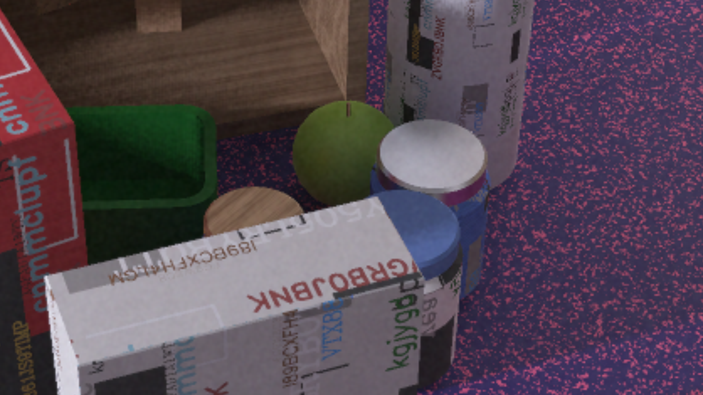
[request] Kindly provide the distance between the cube @ <157, 0> and the spot at <641, 143>.
(A) 18.9 centimetres
(B) 33.8 centimetres
[reply] (B) 33.8 centimetres
[request] Is the spot at <641, 143> nearer than 50 centimetres to the camera or not?
(A) Yes
(B) No
[reply] (B) No
[request] Does the spot at <121, 194> appear closer to the camera than the spot at <283, 368> in this picture?
(A) No
(B) Yes
[reply] (A) No
